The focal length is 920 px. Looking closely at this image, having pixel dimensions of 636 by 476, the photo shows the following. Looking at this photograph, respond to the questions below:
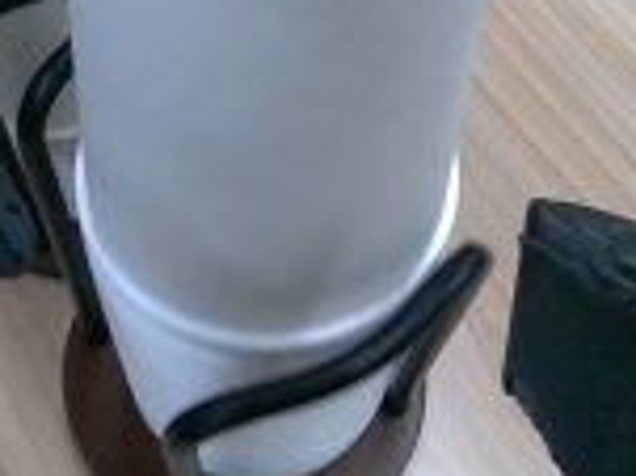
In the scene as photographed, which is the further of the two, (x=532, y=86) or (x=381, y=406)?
(x=532, y=86)

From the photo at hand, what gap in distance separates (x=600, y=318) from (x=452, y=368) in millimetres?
208

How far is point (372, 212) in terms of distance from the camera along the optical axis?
15.0 centimetres

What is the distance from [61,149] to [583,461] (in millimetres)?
197

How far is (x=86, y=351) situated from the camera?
27.5cm

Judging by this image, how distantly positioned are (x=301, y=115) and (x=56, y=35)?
0.388 feet

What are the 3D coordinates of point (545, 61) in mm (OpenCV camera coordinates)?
(79, -64, 349)

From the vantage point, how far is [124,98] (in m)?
0.134

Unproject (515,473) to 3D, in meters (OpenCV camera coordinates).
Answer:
(0.055, 0.067, 0.281)

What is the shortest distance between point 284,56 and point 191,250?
0.046 metres

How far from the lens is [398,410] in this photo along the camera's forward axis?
0.873ft

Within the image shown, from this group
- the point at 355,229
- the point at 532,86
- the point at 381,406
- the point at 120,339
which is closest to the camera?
the point at 355,229

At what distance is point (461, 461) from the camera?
0.281 meters

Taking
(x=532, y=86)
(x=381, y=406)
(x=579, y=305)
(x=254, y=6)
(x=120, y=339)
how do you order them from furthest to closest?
(x=532, y=86) > (x=381, y=406) > (x=120, y=339) > (x=254, y=6) > (x=579, y=305)

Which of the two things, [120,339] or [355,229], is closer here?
[355,229]

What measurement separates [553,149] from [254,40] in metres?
0.231

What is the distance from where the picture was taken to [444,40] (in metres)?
0.131

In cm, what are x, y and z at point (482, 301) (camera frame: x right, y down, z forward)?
(5.0, 2.0, 30.5)

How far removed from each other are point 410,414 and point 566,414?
0.595 ft

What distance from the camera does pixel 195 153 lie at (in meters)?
0.136

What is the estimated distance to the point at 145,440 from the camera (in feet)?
0.867

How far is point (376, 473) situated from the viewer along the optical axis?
0.266 metres
